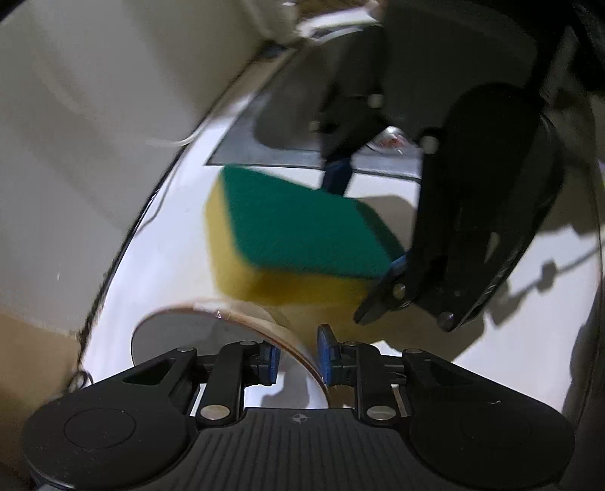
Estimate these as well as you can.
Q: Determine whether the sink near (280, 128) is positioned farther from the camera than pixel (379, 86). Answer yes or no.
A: Yes.
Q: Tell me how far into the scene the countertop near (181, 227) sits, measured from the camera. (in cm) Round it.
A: 31 centimeters.
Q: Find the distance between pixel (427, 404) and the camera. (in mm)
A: 61 millimeters.
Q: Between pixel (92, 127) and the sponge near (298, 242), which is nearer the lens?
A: The sponge near (298, 242).
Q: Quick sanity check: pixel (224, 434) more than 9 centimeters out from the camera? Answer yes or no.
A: No.
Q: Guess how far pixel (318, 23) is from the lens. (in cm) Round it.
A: 46 centimeters.
